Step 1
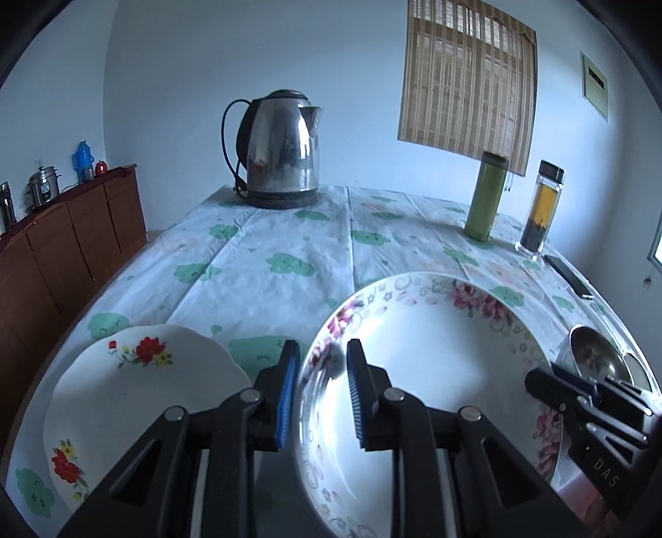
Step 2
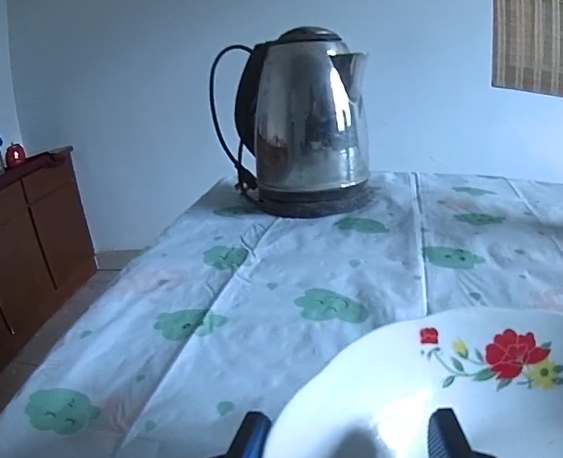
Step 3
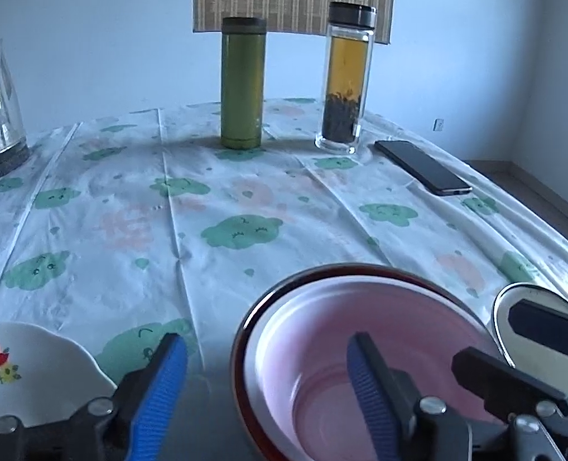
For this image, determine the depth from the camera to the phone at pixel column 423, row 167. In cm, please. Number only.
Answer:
45.6
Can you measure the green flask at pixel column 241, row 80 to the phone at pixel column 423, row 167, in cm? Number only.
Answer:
27.7
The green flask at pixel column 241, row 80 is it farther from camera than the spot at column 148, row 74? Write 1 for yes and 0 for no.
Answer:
0
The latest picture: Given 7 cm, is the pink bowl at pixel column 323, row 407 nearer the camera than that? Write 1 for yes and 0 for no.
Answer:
0
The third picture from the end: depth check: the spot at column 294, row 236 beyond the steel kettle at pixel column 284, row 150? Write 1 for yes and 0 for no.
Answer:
0
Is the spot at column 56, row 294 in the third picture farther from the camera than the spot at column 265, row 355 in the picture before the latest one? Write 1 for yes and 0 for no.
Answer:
0
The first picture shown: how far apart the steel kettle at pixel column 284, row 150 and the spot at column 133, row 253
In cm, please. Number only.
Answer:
211.2
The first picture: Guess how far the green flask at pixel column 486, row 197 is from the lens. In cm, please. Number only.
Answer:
40.9
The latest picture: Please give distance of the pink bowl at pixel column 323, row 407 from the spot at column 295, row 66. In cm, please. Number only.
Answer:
189.3
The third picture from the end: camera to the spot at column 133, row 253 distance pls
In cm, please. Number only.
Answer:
179.6
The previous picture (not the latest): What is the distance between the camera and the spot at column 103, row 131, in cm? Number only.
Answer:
206.1
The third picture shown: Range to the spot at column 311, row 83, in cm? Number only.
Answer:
184.1
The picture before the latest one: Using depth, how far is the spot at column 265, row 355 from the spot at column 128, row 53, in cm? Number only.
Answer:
201.9
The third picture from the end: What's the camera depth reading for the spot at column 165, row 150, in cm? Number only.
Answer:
153.7
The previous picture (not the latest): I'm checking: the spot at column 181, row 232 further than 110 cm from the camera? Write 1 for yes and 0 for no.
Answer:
0
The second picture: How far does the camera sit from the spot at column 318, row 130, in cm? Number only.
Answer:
52.6
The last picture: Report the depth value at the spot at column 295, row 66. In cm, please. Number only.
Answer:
175.5
